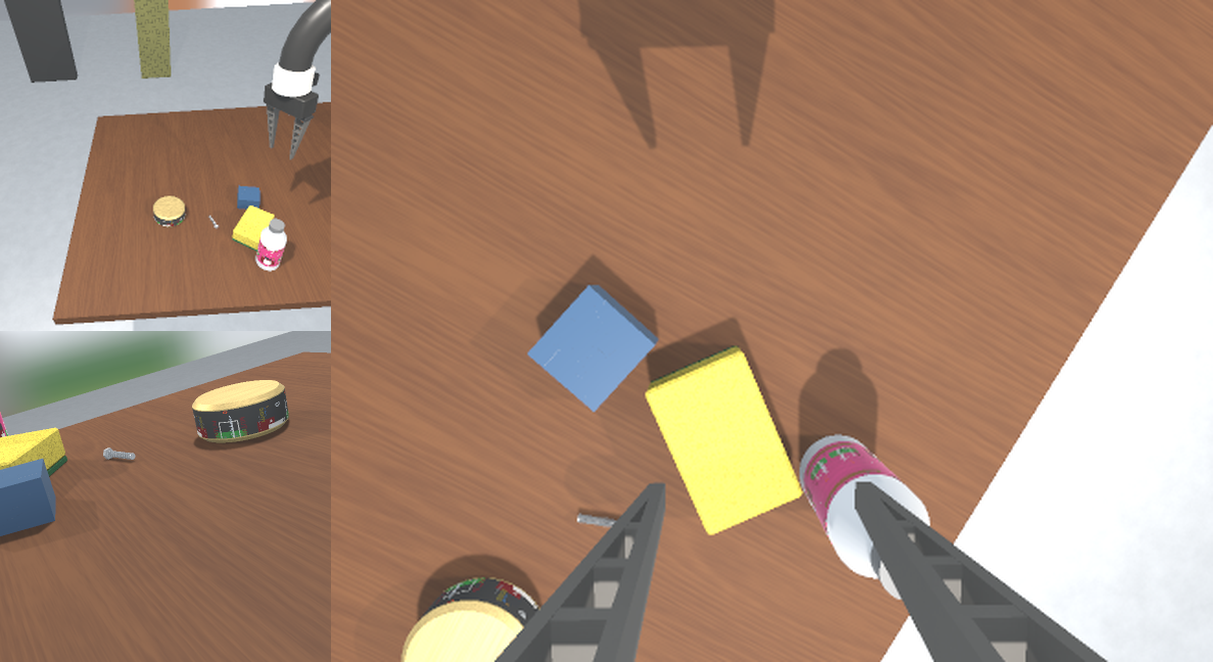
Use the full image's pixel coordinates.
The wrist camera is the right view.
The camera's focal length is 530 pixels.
The block seen at (592,346) lies at a distance from pixel (1207,653) of about 1453 mm.
The can seen at (469,621) appears at a camera distance of 319 mm.
The sponge seen at (722,440) lies at a distance from the bolt seen at (596,520) of about 111 mm.
The photo places the block seen at (592,346) at a depth of 316 mm.
Of pixel (469,487) and the bottle seen at (835,499), nearest the camera position is the bottle seen at (835,499).
